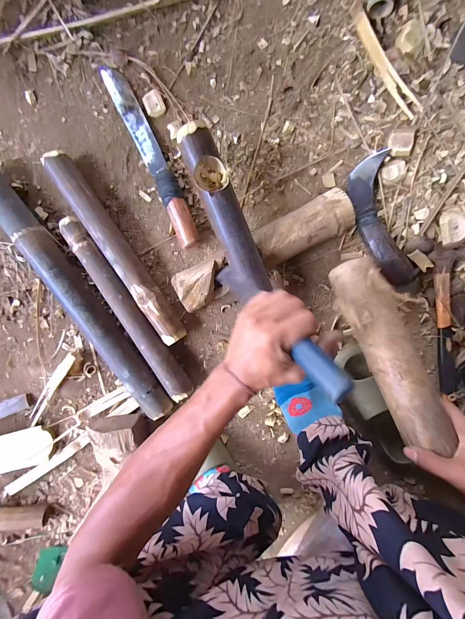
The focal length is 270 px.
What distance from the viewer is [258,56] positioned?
451mm

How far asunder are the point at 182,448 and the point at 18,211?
0.488 metres

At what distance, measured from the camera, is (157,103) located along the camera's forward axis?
46.4cm

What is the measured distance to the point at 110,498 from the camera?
0.873ft

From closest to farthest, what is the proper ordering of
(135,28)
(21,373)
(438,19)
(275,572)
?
(275,572) < (438,19) < (135,28) < (21,373)

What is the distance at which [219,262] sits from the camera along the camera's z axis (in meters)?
0.456

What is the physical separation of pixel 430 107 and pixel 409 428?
48.9 centimetres

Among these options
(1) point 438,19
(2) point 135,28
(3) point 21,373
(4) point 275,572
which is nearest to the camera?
(4) point 275,572

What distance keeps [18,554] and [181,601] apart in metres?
0.543

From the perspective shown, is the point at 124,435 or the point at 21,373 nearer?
the point at 124,435

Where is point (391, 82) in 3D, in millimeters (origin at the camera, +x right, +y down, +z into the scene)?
(255, -365, 428)

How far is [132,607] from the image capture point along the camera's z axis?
0.221 m

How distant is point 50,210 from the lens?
1.655 ft

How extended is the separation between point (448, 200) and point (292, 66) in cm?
34.5

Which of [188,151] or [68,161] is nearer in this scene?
[188,151]

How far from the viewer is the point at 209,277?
44.9cm

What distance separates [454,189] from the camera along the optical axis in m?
0.433

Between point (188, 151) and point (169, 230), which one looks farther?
point (169, 230)

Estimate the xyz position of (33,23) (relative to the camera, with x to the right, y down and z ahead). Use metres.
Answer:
(-0.348, -0.500, 0.466)

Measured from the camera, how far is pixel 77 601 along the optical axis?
210mm

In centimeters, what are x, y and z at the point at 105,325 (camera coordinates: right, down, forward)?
(-22.8, 2.9, 48.0)

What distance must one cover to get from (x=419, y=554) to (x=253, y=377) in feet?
0.586

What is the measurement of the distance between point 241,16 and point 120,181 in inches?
13.55
